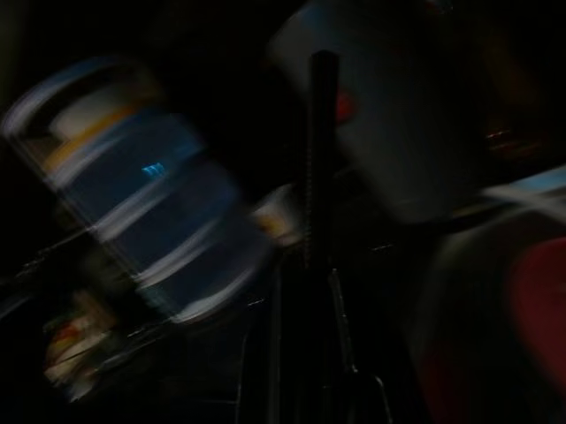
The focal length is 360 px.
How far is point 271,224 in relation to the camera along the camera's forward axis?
58.1 cm

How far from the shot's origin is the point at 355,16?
297 mm

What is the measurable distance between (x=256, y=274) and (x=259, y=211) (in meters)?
0.104

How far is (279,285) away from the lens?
8.2cm

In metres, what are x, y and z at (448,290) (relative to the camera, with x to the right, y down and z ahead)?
(0.154, 0.075, 0.326)

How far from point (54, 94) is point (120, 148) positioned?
3.99 inches

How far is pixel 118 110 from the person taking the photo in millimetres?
499

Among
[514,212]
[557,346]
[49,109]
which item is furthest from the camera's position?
[49,109]

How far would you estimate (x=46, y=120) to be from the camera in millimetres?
481

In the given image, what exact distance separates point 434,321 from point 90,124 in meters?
0.476

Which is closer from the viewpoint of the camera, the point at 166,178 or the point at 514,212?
the point at 514,212

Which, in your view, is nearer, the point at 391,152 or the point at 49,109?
the point at 391,152

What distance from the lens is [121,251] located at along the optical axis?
0.521 meters

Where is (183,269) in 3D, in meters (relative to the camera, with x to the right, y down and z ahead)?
(-0.142, 0.090, 0.523)

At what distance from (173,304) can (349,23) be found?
428mm

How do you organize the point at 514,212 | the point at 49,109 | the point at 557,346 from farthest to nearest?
1. the point at 49,109
2. the point at 514,212
3. the point at 557,346

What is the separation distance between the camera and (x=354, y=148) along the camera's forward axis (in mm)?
355

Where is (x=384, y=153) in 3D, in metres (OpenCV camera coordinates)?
(0.098, -0.052, 0.339)

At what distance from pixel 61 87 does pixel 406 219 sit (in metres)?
0.454

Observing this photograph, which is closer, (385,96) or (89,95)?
(385,96)

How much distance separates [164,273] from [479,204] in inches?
16.29

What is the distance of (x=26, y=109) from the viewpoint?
46.6 cm

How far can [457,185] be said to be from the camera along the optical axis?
1.115ft
